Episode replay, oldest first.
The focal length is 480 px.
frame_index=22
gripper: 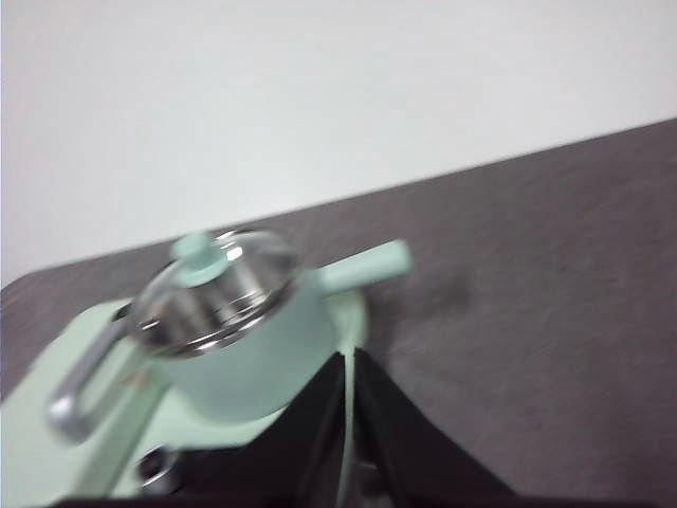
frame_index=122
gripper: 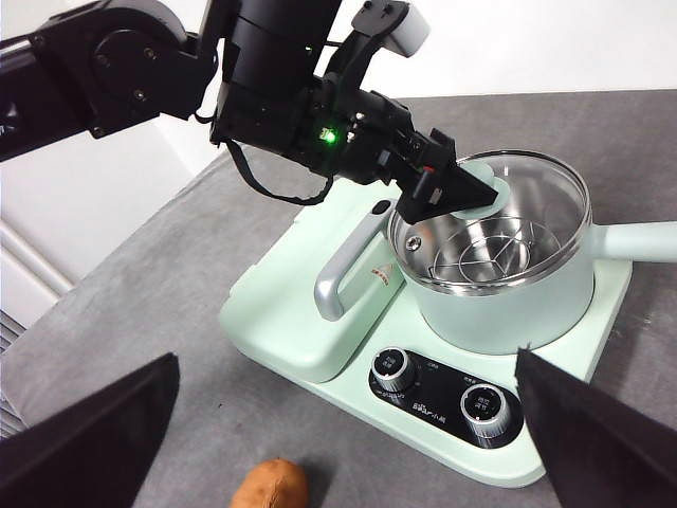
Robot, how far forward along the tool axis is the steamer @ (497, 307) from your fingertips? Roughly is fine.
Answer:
21 centimeters
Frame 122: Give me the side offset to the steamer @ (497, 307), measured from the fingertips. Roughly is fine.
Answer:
right by 11 centimeters
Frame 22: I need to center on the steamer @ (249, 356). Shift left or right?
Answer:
left
